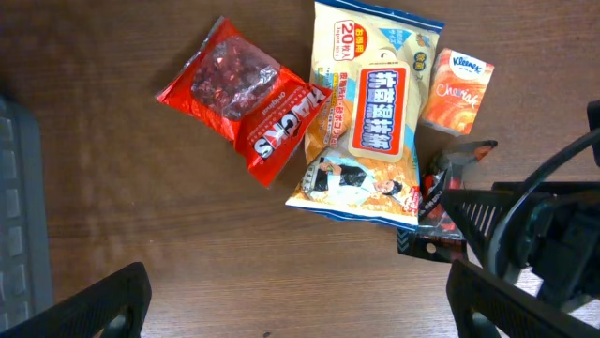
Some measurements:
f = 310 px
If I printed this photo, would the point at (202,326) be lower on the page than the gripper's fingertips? yes
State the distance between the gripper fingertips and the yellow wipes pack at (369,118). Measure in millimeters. 224 mm
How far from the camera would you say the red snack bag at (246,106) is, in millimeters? 306 mm
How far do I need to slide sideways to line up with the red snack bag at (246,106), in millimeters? left by 54 mm
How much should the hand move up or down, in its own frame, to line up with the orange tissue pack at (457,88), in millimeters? up by 12 mm
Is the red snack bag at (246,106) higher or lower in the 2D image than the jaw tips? higher
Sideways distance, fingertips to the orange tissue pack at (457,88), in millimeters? right by 157 mm
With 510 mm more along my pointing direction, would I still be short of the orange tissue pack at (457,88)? no
